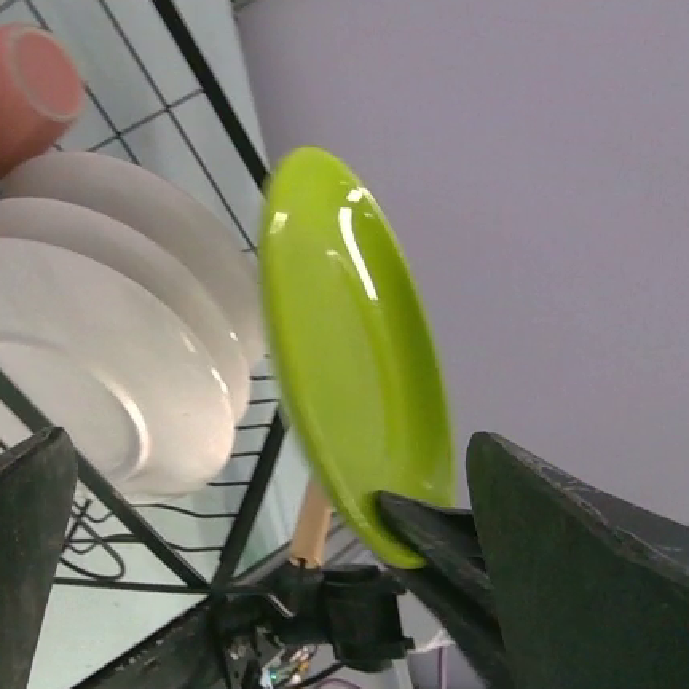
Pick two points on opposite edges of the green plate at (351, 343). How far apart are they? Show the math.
Real size ~ 14.7 cm
Opposite edges: (302, 148), (406, 566)
Size in the image = sqrt((406 - 302)**2 + (566 - 148)**2) = 431 px
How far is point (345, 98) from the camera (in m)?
0.922
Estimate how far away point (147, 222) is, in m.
0.366
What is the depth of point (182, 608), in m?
0.583
